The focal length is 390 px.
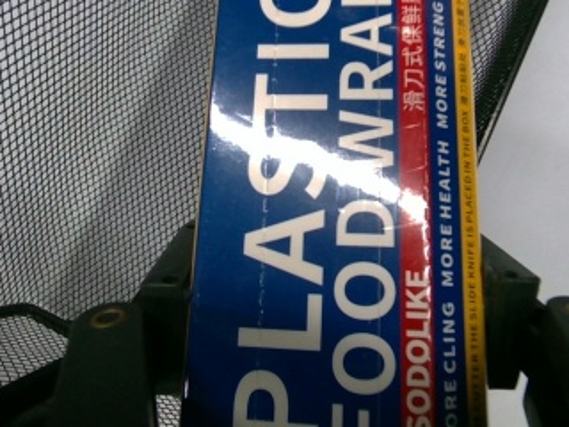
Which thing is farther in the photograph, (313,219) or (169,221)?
(169,221)

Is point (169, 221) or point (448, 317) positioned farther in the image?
point (169, 221)

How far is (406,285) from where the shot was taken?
66 millimetres

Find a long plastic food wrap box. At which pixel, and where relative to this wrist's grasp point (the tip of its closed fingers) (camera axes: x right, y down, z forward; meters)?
[331,178], offset (-0.001, -0.013, -0.041)

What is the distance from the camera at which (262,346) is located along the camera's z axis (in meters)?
0.066

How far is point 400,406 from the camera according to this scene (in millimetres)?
63

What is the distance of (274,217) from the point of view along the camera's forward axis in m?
0.071

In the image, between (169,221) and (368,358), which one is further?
(169,221)

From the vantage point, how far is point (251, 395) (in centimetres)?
6.5

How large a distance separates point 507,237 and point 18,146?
0.905 ft

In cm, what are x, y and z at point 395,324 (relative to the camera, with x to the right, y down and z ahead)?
(1.9, 1.9, 6.5)

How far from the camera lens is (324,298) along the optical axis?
0.067m

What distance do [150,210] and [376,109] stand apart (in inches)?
6.80

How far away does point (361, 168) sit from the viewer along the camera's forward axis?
0.234ft

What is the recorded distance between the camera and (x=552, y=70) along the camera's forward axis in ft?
0.633

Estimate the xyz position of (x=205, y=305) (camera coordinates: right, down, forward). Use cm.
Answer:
(-1.4, 1.6, 6.9)

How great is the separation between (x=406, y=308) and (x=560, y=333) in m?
0.025

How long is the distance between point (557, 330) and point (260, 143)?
6.1 cm
